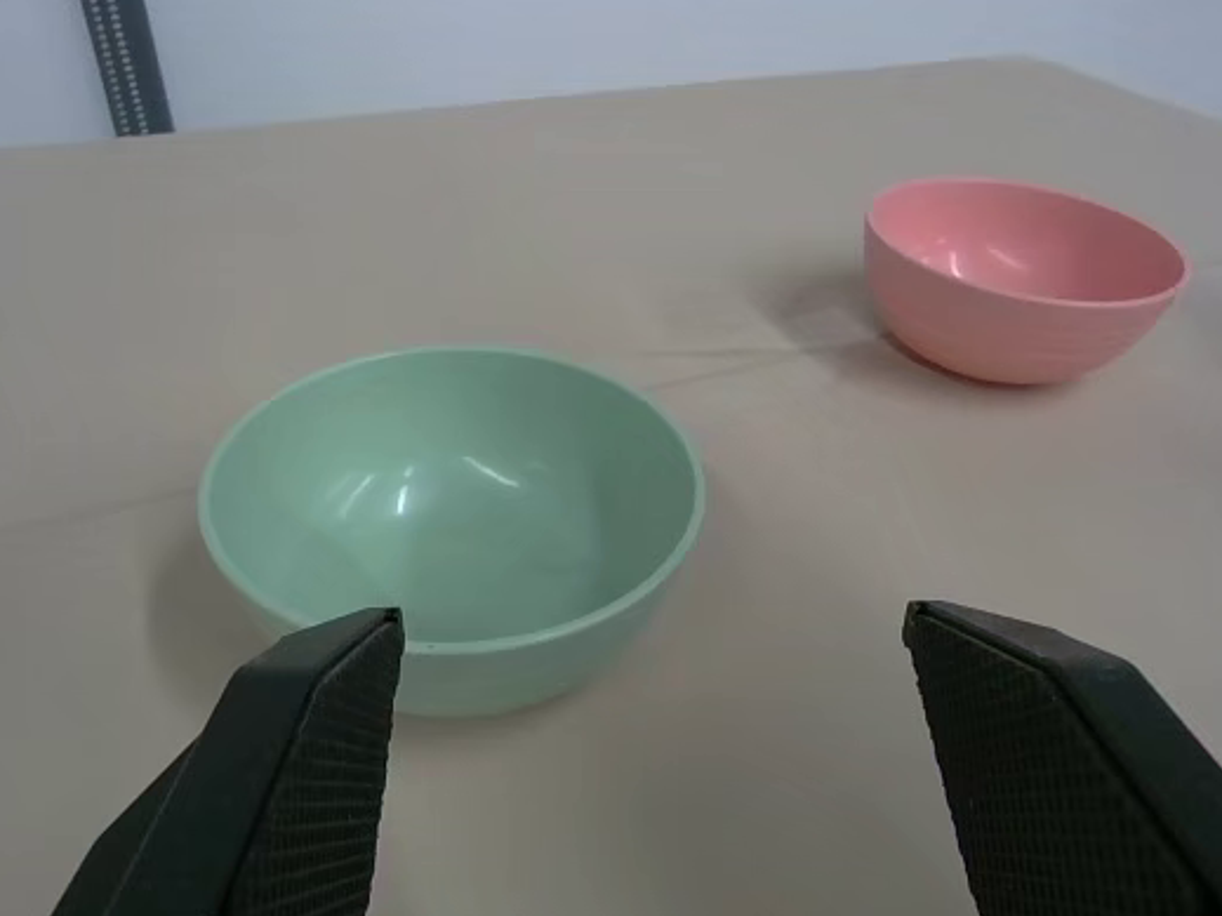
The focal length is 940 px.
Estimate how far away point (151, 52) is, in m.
0.72
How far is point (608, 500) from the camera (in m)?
0.29
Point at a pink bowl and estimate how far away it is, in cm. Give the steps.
Position in the image: (1013, 304)
Endpoints: (868, 265), (1172, 303)
Apparent size = sqrt((1172 - 868)^2 + (303 - 265)^2) = 306 px
True size: about 11.1 cm
Depth = focal length * true size / apparent size = 940 * 11.1 / 306 = 34.1 cm
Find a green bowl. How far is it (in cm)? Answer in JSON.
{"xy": [507, 498], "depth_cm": 30.1}
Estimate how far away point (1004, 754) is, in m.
0.08
